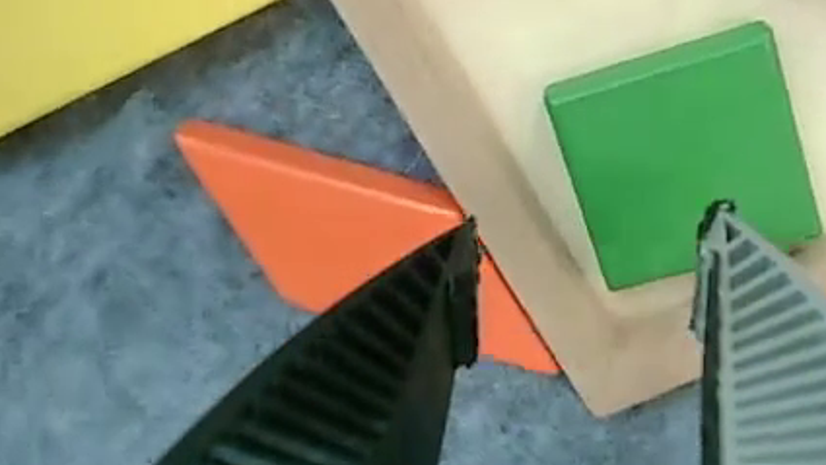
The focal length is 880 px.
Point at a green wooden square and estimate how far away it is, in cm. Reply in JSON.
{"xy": [681, 150], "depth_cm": 13.6}
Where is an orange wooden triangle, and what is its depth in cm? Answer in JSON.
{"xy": [321, 218], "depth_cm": 14.6}
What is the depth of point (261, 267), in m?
0.149
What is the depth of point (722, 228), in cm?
11.7
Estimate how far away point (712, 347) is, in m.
0.097
